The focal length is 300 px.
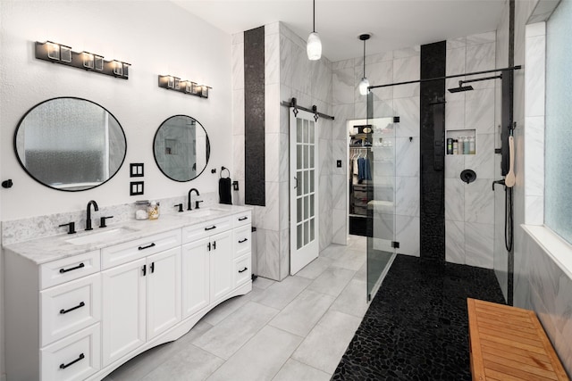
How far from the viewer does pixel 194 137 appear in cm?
330

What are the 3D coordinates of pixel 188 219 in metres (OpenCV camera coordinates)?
(-0.89, 0.26, 2.70)

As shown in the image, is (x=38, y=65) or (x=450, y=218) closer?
(x=38, y=65)

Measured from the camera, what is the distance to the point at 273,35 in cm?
345

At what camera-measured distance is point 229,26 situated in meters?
3.54

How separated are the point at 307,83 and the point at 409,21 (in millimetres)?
1423

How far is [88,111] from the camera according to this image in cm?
233

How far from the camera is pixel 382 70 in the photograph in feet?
15.0

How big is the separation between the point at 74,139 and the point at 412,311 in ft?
10.7

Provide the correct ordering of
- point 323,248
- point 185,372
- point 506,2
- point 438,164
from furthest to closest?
point 323,248
point 438,164
point 506,2
point 185,372

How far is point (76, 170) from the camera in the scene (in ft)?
7.41

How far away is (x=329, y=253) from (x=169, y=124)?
3.01 metres

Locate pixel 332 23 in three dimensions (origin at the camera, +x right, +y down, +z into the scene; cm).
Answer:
(56, -200, 354)

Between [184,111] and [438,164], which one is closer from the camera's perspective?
[184,111]

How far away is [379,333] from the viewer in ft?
8.19

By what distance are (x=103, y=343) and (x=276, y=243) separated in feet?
6.66

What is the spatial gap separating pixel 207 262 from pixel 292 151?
177cm

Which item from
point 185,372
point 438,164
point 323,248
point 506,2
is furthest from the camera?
point 323,248

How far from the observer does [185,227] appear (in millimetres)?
2471

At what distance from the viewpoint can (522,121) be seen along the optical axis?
2.21 metres

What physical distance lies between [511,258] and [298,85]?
3025 millimetres

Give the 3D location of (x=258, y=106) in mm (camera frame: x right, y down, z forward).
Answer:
(-331, -1020, 3586)

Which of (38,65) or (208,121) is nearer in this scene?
(38,65)
